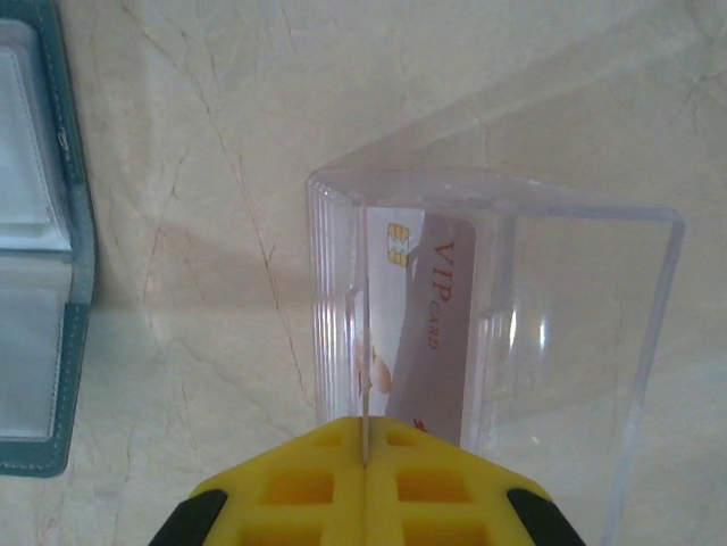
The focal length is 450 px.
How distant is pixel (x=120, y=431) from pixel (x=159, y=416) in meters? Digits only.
0.020
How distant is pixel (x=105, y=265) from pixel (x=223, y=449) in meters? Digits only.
0.089
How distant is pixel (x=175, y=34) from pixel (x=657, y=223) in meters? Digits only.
0.167
